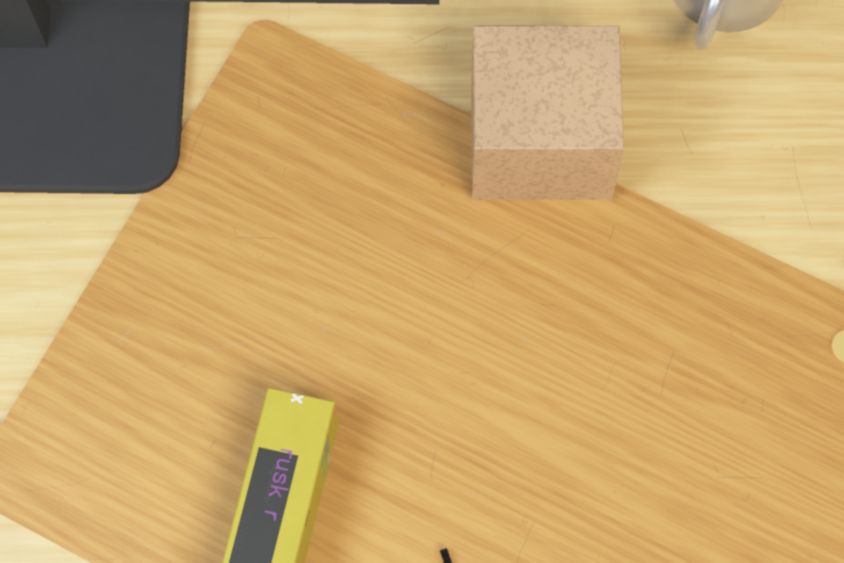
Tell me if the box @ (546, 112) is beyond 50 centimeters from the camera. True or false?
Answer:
True.
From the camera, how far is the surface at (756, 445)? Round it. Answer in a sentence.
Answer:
The surface at (756, 445) sits 101 centimeters from the camera.
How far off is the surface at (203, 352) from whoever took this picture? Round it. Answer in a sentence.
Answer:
The surface at (203, 352) is at a depth of 103 centimeters.
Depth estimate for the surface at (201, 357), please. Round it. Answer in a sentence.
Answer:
Seen from the camera, the surface at (201, 357) lies at a depth of 103 centimeters.
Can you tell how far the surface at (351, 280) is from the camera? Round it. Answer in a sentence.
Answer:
Measured from the camera, the surface at (351, 280) is 104 centimeters away.
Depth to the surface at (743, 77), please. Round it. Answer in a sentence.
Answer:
From where the picture was taken, the surface at (743, 77) is about 109 centimeters away.
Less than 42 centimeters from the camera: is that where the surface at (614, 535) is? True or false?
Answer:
False.
